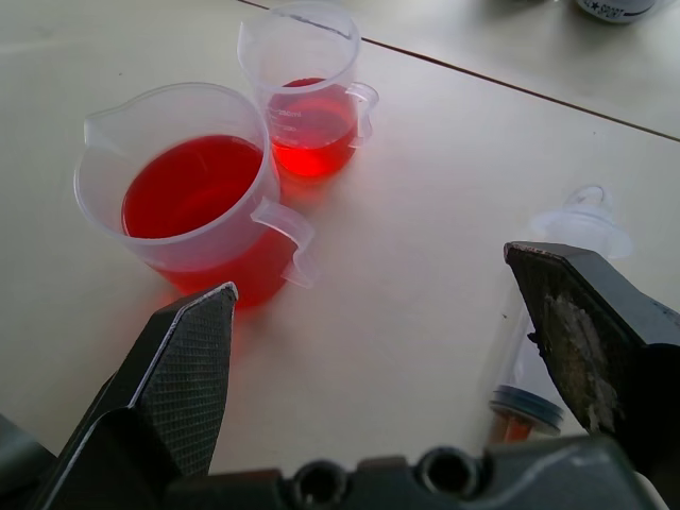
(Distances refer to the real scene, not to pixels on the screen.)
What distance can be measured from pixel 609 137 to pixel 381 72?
17.4cm

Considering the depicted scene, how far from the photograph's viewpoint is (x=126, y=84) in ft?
1.162

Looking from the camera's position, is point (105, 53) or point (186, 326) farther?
point (105, 53)

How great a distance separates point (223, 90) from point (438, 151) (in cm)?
15.8

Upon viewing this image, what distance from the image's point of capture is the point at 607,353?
0.066m

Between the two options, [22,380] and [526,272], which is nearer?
[526,272]

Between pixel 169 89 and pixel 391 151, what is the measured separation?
152 mm

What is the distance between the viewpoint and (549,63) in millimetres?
338

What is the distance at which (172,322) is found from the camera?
7.5cm

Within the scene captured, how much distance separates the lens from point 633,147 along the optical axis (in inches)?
11.79

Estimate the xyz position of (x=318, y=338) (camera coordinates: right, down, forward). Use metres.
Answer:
(-0.009, 0.048, 0.242)

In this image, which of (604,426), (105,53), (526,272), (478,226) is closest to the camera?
(604,426)

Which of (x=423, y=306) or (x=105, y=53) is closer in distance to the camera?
(x=423, y=306)

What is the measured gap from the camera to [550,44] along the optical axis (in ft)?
1.136

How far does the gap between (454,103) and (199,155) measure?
0.194 m

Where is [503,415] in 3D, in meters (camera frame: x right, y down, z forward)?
(0.085, 0.082, 0.213)

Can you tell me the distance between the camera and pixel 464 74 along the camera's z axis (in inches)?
13.11

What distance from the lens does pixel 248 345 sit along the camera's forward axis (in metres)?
0.239

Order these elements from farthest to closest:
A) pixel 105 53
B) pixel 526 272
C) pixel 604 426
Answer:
pixel 105 53, pixel 526 272, pixel 604 426

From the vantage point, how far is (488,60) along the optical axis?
1.116ft

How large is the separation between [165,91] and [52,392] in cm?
18.1

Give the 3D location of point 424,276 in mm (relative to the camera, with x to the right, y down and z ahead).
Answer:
(54, 14, 257)

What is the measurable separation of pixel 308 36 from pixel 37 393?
26.8cm
